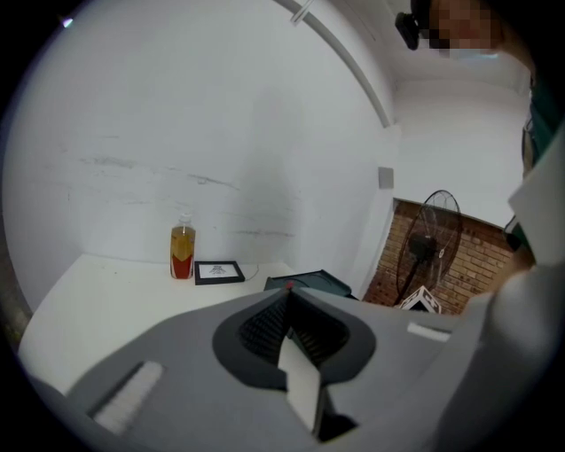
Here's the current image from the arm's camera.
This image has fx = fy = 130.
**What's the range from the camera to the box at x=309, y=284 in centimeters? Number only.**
38.7

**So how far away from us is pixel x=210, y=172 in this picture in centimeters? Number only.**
36.0

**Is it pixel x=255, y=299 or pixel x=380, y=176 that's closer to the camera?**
pixel x=255, y=299

